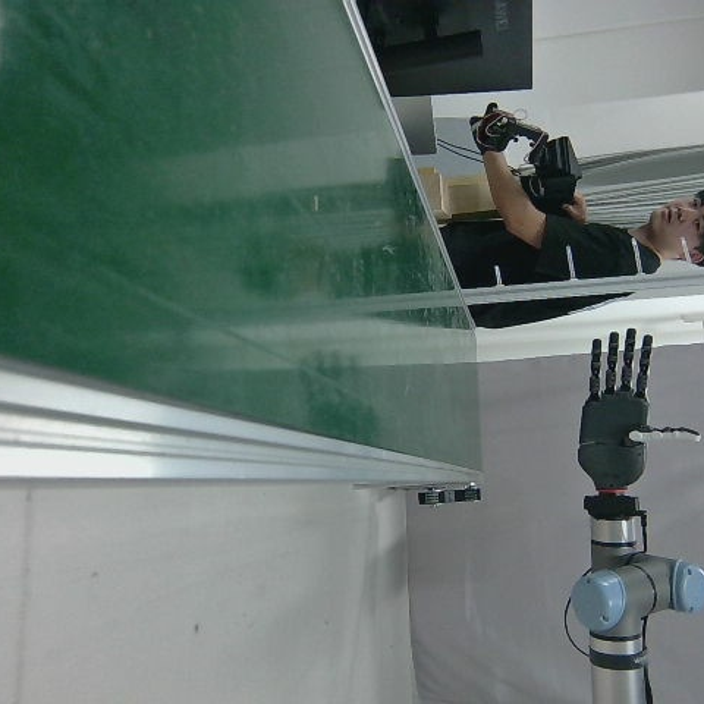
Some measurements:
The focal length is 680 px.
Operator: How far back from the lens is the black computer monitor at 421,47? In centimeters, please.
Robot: 103.2
